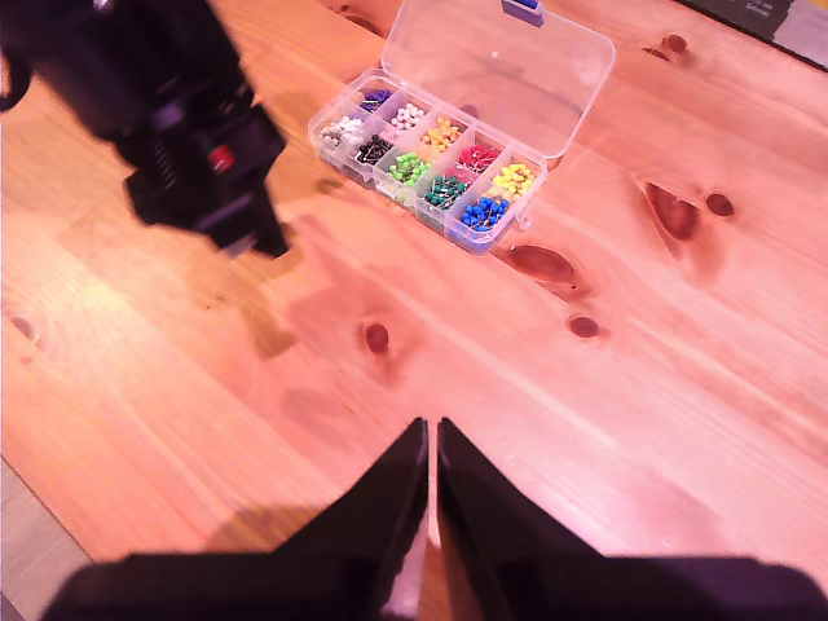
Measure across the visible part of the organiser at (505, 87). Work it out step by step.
Physical size ≈ 12.4 cm
Opposite edges: (384, 49), (557, 157)
Apparent size = √((557 − 384)² + (157 − 49)²) = 204 px
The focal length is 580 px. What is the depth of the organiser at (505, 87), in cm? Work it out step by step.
Depth = focal length × physical size / apparent size = 580 × 12.4 / 204 = 35.3 cm
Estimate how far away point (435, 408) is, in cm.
27.0
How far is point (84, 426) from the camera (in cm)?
27.0
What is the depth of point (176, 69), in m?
0.184
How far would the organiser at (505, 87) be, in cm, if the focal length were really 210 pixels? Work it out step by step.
Depth = focal length × physical size / apparent size = 210 × 12.4 / 204 = 12.8 cm
